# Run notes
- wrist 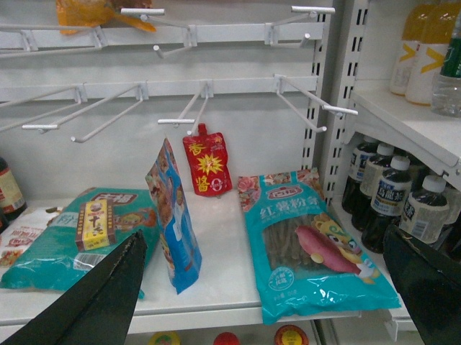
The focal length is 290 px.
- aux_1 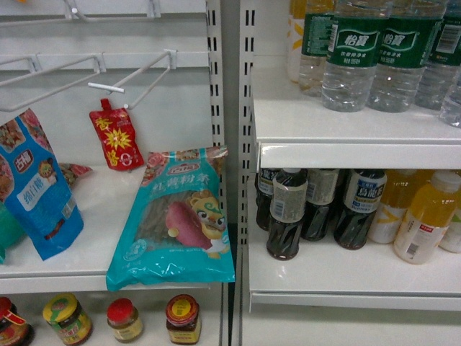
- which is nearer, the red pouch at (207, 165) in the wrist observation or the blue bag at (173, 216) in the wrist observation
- The blue bag
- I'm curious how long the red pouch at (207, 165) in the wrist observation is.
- 17.4 cm
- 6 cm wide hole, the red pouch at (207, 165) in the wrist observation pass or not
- No
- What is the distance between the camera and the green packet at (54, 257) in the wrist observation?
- 45.8 cm
